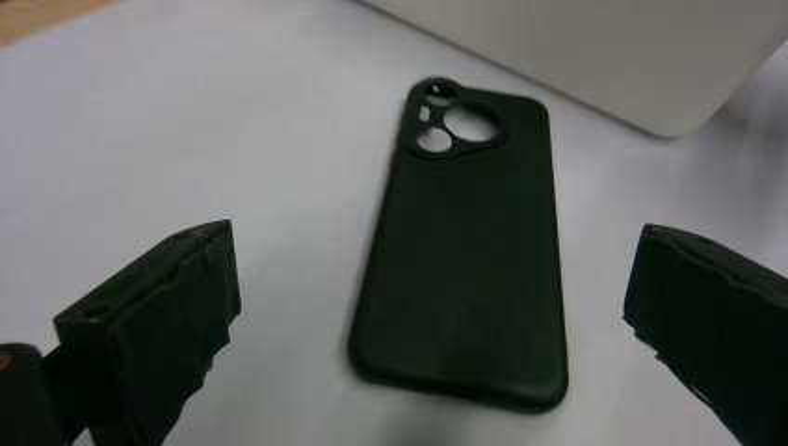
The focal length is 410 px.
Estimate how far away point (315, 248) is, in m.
0.171
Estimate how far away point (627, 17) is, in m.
0.190
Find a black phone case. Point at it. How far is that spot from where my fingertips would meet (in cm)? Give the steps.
Where the fingertips would meet: pixel (428, 250), depth ≈ 11.4 cm
Black phone case: pixel (465, 251), depth ≈ 16.3 cm
Forward = object depth − fingertip depth = 16.3 − 11.4 = 4.9 cm
Right of the fingertips ≈ 1.9 cm
Down from the fingertips ≈ 0.4 cm
Distance = √(forward² + right² + down²) = √(4.9² + 1.9² + 0.4²) = 5.3 cm
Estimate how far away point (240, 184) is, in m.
0.188
